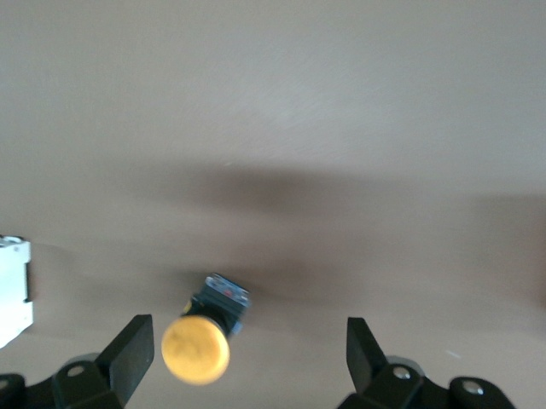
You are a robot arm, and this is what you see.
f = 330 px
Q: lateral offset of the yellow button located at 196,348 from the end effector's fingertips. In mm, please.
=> 33 to the left
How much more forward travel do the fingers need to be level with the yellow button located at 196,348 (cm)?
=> 2.0
